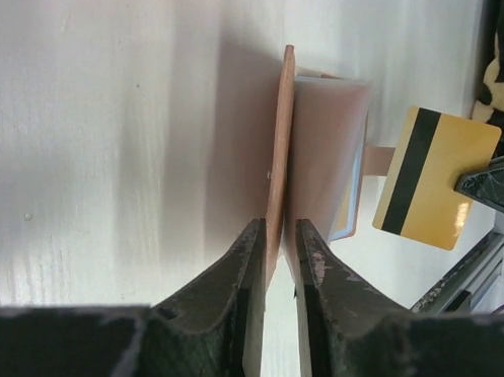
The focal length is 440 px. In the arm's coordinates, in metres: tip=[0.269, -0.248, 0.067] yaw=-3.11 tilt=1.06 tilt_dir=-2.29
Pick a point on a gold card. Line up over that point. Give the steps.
Gold card: pixel (447, 144)
Going straight down, the gripper lands at: (172, 201)
Offset right in the picture ~ 0.154 m
Offset up in the picture ~ 0.013 m
Picture right, in the arm's axes = (cos(yaw), sin(yaw)) = (cos(-3.11), sin(-3.11)) = (-1.000, -0.032)
Picture up, in the arm's axes = (-sin(yaw), cos(yaw)) = (0.032, -1.000)
Move = offset right * picture right + offset up * picture up = 0.154 * (-1.000, -0.032) + 0.013 * (0.032, -1.000) = (-0.154, -0.018) m
Target = tip + move = (0.269, -0.248) + (-0.154, -0.018) = (0.115, -0.266) m
Distance to move = sqrt((-0.154)**2 + (-0.018)**2) = 0.155 m
Lined up already (within 0.02 m)? 0.155 >= 0.02, so no
